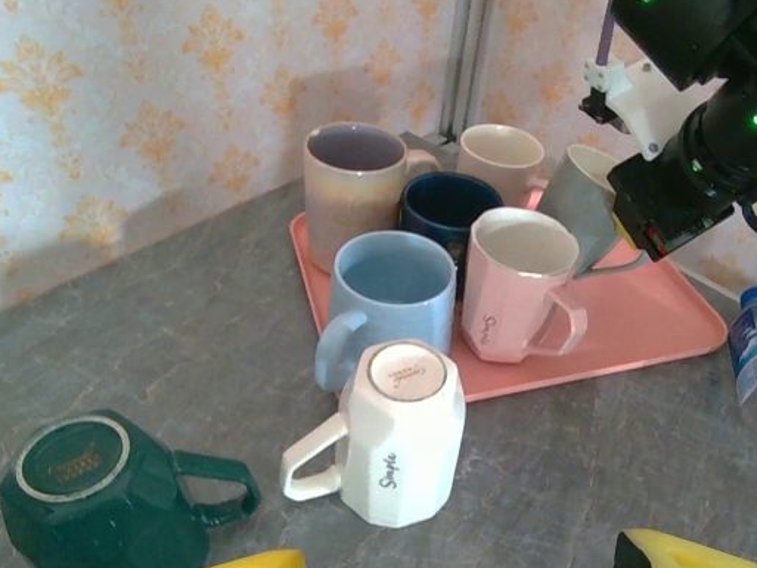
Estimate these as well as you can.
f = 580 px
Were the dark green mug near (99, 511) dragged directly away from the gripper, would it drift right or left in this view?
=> left
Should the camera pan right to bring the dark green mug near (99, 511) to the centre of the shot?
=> no
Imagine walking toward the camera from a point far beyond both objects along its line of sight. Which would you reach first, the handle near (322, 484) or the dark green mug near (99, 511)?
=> the handle
